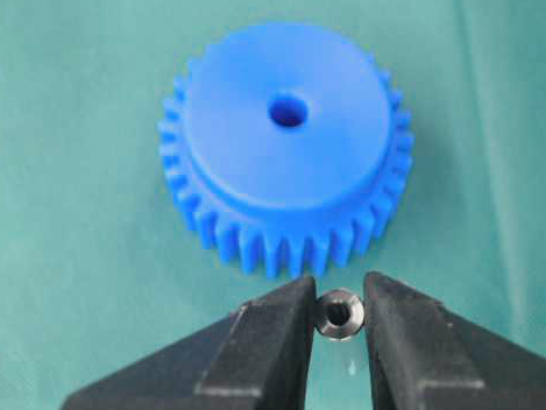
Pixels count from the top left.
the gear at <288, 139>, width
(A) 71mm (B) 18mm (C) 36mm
A
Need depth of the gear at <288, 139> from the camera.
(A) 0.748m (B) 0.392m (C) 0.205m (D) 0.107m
C
